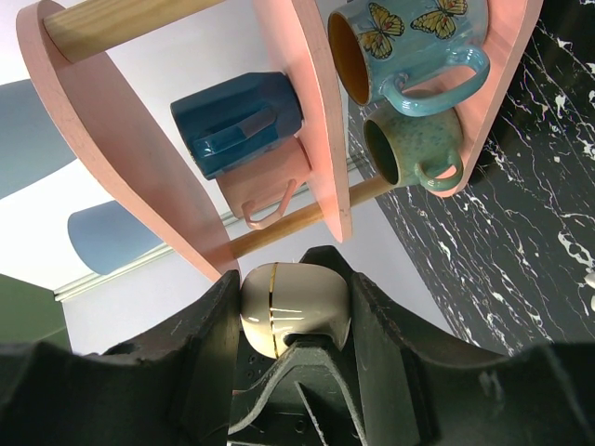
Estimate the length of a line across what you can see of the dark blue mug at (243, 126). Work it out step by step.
Physical size ≈ 7.3 cm
Edges: (223, 83), (257, 155)
Apparent size = √((257 − 223)² + (155 − 83)²) = 80 px
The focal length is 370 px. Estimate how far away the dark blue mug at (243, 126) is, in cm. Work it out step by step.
Distance from the camera = focal length × physical size / apparent size = 370 × 7.3 / 80 = 33.8 cm
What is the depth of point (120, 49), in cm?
53.4
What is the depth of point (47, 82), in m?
0.218
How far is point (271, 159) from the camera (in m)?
0.434
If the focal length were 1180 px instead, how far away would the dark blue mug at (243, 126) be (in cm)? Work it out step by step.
Distance from the camera = focal length × physical size / apparent size = 1180 × 7.3 / 80 = 107.7 cm
